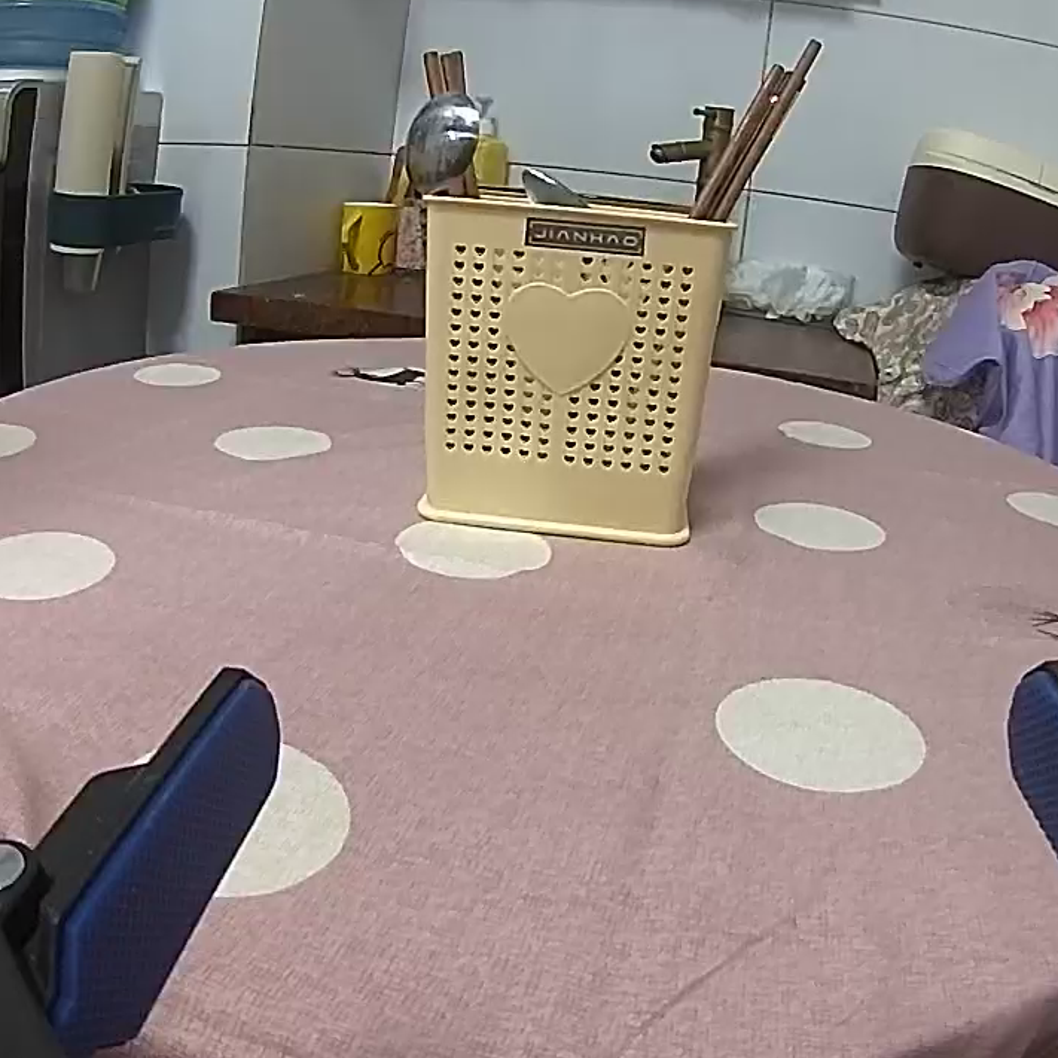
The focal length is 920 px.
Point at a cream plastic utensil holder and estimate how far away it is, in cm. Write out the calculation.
Position in the image: (569, 328)
Edges: (427, 350), (706, 383)
Span in the image = sqrt((706 - 427)^2 + (383 - 350)^2) = 281 px
Physical span ≈ 13.0 cm
Distance from the camera = focal length * physical span / span in the image = 920 * 13.0 / 281 = 42.6 cm
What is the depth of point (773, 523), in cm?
48.7
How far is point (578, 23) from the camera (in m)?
1.340
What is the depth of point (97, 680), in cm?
25.6
